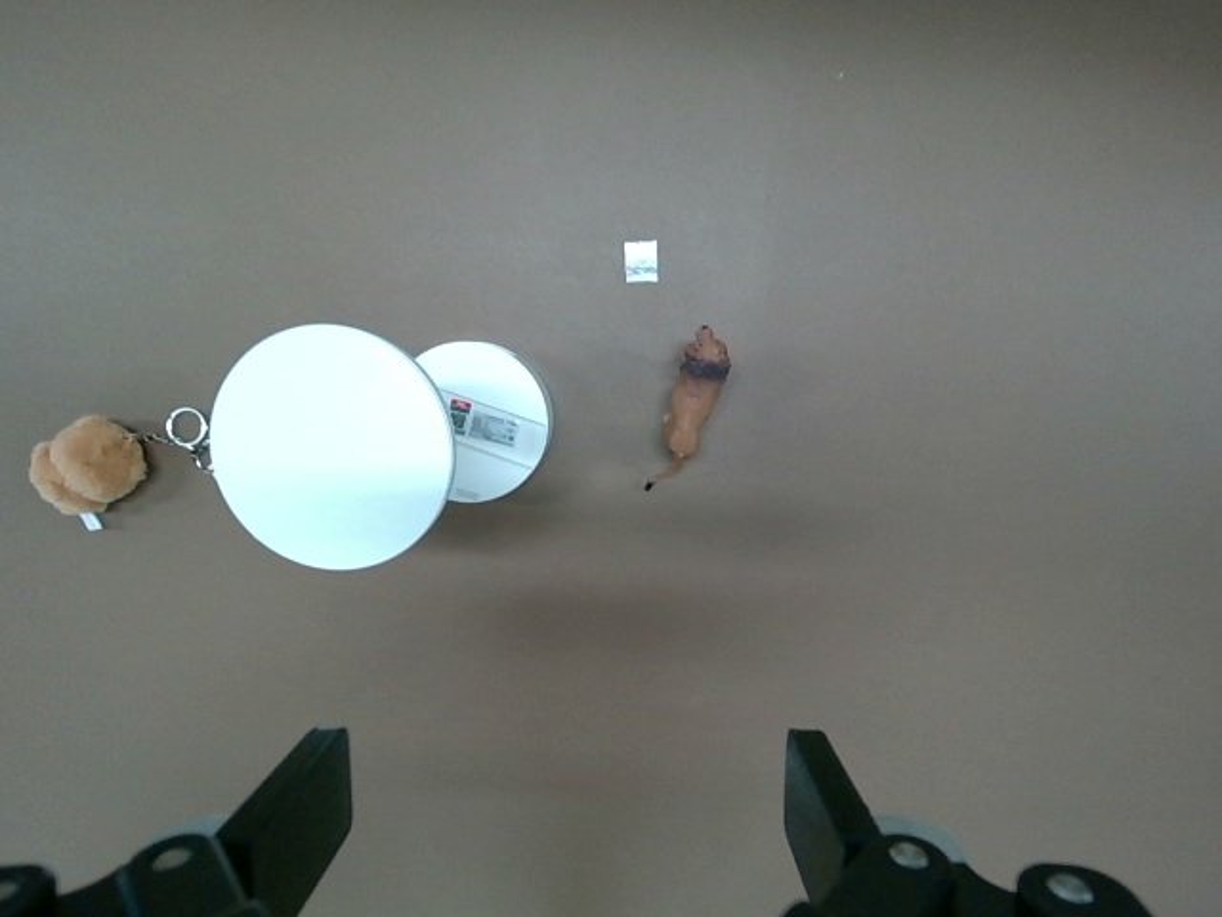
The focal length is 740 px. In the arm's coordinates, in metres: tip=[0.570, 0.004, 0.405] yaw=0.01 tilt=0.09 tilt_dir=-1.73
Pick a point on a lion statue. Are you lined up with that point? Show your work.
Lion statue: at (692, 400)
Going straight down, the gripper lands at: (611, 455)
Offset right in the image ~ 0.057 m
Offset up in the image ~ 0.045 m
Image right, in the arm's axes = (cos(yaw), sin(yaw)) = (cos(0.01), sin(0.01)) = (1.000, 0.010)
Image up, in the arm's axes = (-sin(yaw), cos(yaw)) = (-0.010, 1.000)
Move = offset right * image right + offset up * image up = 0.057 * (1.000, 0.010) + 0.045 * (-0.010, 1.000) = (0.057, 0.046) m
Goal = tip + move = (0.570, 0.004) + (0.057, 0.046) = (0.627, 0.050) m
Length of the move = sqrt(0.057**2 + 0.046**2) = 0.073 m
Lined up (within 0.02 m)? 0.073 >= 0.02, so no
